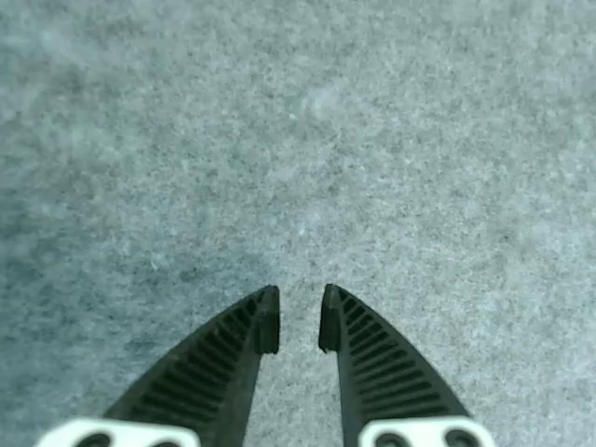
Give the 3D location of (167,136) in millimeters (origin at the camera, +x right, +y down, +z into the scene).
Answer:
(-46, -28, 152)

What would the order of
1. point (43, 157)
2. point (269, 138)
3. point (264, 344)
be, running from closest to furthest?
1. point (264, 344)
2. point (43, 157)
3. point (269, 138)

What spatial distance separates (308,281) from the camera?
0.526 feet

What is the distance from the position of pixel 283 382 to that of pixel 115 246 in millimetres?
76

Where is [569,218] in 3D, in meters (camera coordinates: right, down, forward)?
(0.128, 0.001, 0.199)

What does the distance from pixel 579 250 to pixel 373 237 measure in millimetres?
105

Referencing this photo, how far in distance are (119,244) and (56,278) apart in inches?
0.86

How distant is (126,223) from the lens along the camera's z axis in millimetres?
146

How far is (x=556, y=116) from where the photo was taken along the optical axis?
204mm

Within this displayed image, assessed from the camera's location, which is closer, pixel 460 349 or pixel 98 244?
pixel 98 244

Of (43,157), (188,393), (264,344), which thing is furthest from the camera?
(43,157)

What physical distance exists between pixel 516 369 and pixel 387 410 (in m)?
0.126

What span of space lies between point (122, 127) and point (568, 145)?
0.199 meters

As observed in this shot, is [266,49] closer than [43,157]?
No

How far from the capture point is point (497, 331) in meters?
0.181

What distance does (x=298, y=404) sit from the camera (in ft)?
0.504

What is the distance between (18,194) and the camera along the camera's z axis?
138mm

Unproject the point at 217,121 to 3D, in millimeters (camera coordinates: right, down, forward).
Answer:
(-29, -35, 158)

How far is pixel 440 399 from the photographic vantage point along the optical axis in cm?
8.4

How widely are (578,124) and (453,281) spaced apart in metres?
0.106

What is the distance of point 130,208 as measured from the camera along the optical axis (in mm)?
146

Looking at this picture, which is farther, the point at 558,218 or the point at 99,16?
the point at 558,218

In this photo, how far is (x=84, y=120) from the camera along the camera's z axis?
146 mm
